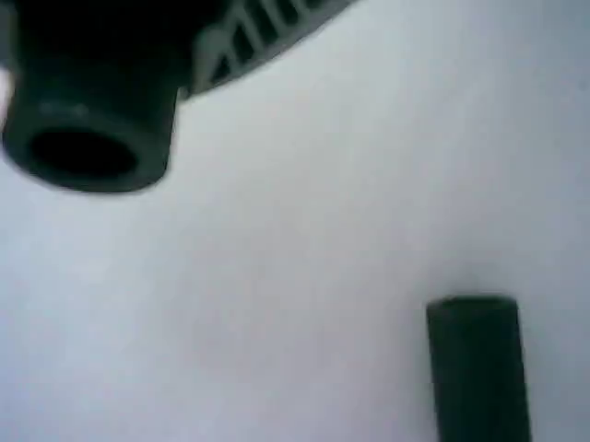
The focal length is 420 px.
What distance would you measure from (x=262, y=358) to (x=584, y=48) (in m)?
0.261

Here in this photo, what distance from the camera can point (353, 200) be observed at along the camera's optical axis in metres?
0.219

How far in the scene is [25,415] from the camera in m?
0.185

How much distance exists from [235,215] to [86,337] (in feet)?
0.290

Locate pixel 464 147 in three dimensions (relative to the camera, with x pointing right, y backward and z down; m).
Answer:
(0.096, -0.232, -0.037)

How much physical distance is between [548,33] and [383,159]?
133mm

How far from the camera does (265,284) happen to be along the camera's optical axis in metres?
0.207

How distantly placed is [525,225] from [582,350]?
0.074 meters

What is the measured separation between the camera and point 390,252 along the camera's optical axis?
21.8 centimetres

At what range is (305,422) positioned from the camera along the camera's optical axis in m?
0.202

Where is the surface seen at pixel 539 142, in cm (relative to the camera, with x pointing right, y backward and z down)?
(14.2, -23.8, -4.1)

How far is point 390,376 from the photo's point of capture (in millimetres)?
210

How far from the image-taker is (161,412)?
0.193m

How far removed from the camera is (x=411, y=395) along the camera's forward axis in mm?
211
